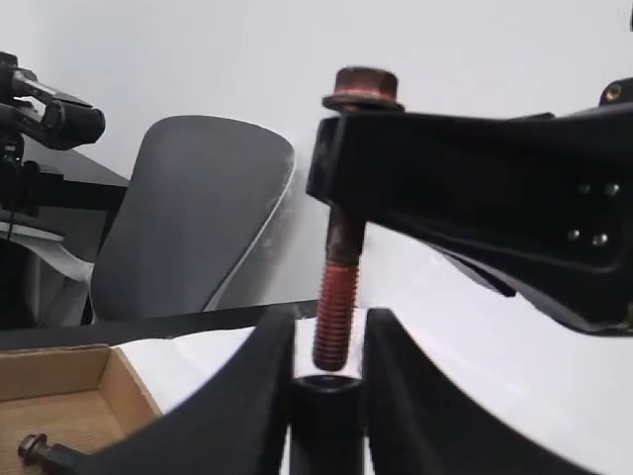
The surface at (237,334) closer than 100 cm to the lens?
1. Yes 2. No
1
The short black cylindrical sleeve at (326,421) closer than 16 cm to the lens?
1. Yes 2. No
1
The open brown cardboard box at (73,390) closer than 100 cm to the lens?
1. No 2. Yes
2
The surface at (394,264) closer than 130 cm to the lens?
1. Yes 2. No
1
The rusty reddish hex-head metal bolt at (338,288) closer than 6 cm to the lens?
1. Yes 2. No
2
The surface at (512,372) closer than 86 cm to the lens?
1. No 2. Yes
2
